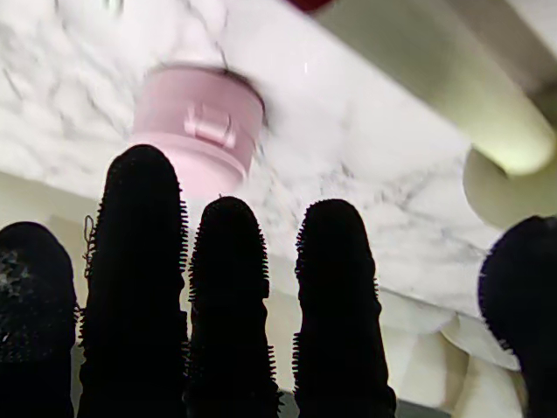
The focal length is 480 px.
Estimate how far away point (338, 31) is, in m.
0.129
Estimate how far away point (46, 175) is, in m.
0.478
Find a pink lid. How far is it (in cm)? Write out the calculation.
Location: (200, 108)
Edge pixels: (137, 113), (254, 147)
Apparent size = sqrt((254 - 137)**2 + (147 - 113)**2) = 122 px
Physical size ~ 5.9 cm
Distance = focal length * physical size / apparent size = 480 * 5.9 / 122 = 23.2 cm
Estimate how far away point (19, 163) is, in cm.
46.7
